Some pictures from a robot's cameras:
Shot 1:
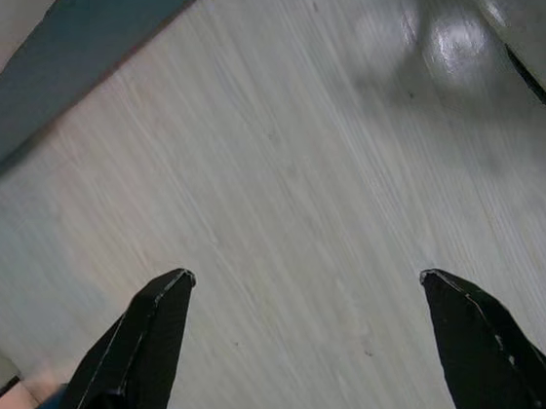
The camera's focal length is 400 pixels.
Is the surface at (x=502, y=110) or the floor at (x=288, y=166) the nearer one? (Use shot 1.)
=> surface at (x=502, y=110)
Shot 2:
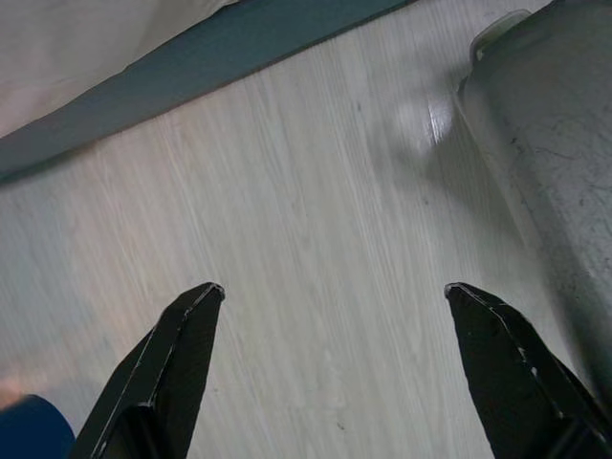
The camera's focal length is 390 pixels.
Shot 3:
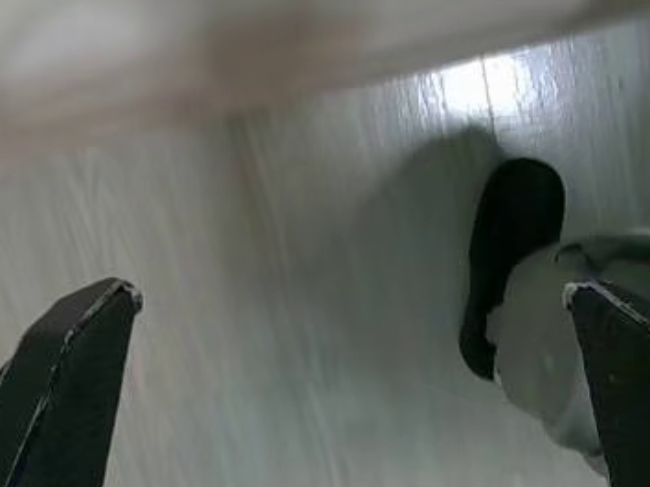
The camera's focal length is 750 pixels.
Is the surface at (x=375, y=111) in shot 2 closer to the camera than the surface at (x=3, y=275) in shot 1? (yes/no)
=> Yes.
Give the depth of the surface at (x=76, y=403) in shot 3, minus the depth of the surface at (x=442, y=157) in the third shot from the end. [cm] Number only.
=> -38.1
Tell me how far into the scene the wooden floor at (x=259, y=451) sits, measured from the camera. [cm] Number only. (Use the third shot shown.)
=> 71.1
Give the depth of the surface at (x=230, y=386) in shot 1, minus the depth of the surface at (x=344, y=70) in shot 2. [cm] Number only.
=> 24.6
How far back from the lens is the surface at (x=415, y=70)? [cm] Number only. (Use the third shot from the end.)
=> 44.6
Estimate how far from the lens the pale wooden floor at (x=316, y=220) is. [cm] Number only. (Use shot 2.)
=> 55.5
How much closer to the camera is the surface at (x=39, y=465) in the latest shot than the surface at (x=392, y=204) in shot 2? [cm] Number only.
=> 43.7
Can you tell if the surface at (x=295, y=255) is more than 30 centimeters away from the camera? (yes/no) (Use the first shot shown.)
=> Yes.
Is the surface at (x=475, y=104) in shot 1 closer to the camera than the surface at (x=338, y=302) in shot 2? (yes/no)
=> Yes.
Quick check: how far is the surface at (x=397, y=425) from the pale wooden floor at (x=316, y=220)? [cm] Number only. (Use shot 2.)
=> 33.5
